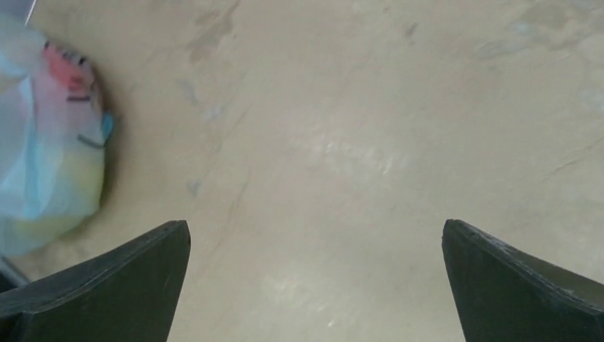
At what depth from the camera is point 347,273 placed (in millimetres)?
331

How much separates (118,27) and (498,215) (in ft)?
1.39

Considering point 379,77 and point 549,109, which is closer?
point 549,109

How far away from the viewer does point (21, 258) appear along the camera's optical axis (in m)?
0.50

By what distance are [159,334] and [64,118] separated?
0.33m

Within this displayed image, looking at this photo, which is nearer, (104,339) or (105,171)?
(104,339)

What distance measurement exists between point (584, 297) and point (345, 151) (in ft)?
0.87

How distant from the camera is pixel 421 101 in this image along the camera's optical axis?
0.32m

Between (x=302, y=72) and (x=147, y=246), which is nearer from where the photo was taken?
(x=147, y=246)

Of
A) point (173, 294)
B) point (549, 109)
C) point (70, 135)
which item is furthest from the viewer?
point (70, 135)

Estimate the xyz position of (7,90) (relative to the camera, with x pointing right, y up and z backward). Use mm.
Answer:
(-269, 74, -404)

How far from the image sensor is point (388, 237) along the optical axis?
0.32 meters

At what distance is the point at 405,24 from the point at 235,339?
28.9 centimetres

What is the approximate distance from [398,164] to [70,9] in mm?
435

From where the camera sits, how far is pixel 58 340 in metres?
0.08

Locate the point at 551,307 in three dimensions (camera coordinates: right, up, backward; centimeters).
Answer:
(4.6, -2.5, -7.8)

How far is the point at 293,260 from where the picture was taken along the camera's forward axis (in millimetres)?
352

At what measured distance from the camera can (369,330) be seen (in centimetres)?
32.0

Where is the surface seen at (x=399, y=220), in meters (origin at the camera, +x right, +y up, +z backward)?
(0.071, -0.036, -0.318)

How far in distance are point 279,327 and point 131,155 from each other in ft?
0.75

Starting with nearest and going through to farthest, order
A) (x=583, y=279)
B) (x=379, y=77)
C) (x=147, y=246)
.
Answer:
1. (x=583, y=279)
2. (x=147, y=246)
3. (x=379, y=77)

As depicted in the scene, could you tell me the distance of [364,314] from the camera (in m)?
0.32

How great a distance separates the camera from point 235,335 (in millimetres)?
368
